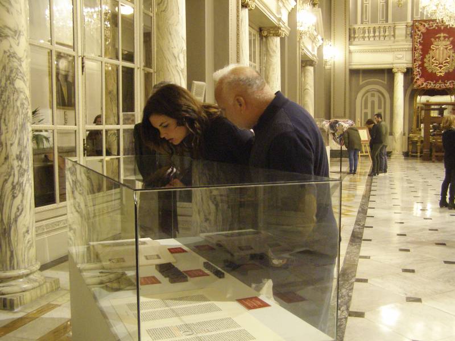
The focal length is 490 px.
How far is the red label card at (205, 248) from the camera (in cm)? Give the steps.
Edge pixels: (194, 248), (214, 248)
Actual span ≈ 5.6 cm
Apparent span = 214 - 194 = 20 px
Distance = focal length × actual span / apparent span = 490 × 5.6 / 20 = 137.2 cm
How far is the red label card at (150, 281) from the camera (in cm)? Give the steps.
Edge pixels: (139, 283), (160, 281)
Actual span ≈ 5.4 cm
Apparent span = √((160 - 139)² + (283 - 281)²) = 21 px
Distance = focal length × actual span / apparent span = 490 × 5.4 / 21 = 126.0 cm
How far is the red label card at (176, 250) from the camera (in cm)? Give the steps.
Edge pixels: (168, 251), (186, 249)
Actual span ≈ 5.0 cm
Apparent span = √((186 - 168)² + (251 - 249)²) = 18 px
Distance = focal length × actual span / apparent span = 490 × 5.0 / 18 = 136.1 cm
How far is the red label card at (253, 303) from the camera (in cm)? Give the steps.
Edge pixels: (236, 300), (270, 305)
Actual span ≈ 9.8 cm
Apparent span = √((270 - 236)² + (305 - 300)²) = 34 px
Distance = focal length × actual span / apparent span = 490 × 9.8 / 34 = 141.2 cm
